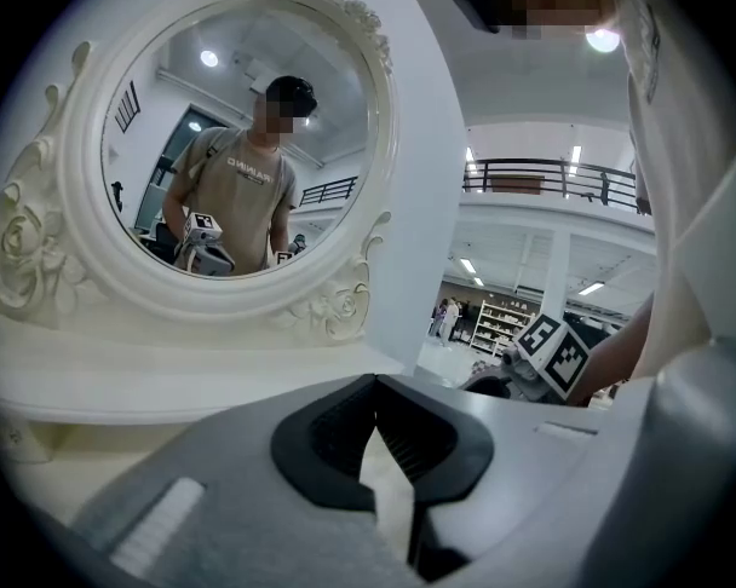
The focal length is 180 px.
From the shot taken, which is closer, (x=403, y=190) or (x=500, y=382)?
(x=500, y=382)

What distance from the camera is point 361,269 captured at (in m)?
0.39

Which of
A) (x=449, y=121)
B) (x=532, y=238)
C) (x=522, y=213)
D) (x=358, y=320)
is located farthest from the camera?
(x=532, y=238)

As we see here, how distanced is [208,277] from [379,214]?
331 mm

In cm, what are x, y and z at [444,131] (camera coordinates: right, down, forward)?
(31.9, -68.6, 56.8)

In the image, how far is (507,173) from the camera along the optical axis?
229.9cm

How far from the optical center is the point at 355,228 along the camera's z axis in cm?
34.7

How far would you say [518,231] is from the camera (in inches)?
87.40

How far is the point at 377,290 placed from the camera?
1.552 ft

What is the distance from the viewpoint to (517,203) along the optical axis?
1977mm

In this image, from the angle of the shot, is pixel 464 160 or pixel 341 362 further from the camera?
pixel 464 160

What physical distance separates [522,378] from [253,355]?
0.37m

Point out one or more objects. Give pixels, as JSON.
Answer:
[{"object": "ornate oval mirror", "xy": [224, 150]}]

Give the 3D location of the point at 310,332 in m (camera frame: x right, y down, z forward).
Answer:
(-0.110, 0.073, 0.339)

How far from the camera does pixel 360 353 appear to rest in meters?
0.40

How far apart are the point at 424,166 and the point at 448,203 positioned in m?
0.31

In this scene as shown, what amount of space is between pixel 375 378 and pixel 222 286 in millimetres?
227

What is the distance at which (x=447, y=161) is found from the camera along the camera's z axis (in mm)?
643
